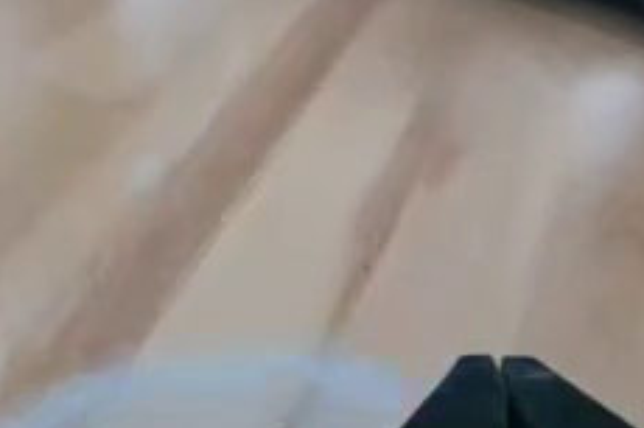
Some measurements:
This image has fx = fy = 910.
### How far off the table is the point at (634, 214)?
~0 mm

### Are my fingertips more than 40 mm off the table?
yes

